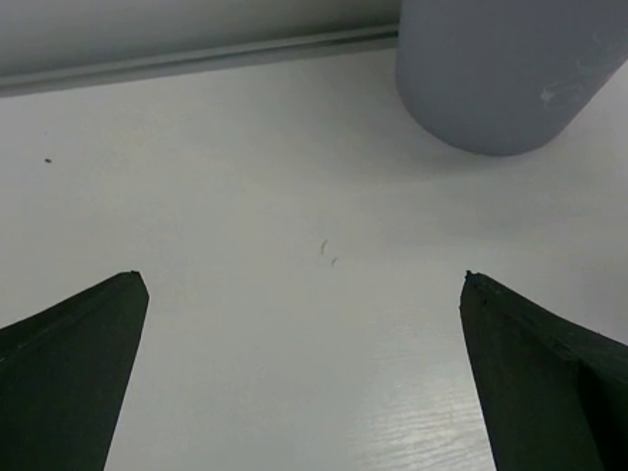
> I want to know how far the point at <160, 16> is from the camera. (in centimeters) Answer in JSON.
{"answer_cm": 57.6}
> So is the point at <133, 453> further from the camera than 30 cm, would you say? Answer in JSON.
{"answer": true}
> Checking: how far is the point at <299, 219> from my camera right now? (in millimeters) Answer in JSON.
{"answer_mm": 515}
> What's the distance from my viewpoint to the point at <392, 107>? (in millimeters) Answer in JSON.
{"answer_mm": 567}
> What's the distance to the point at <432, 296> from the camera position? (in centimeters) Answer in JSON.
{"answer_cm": 48.6}
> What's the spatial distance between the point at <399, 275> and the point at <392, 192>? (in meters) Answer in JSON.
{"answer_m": 0.083}
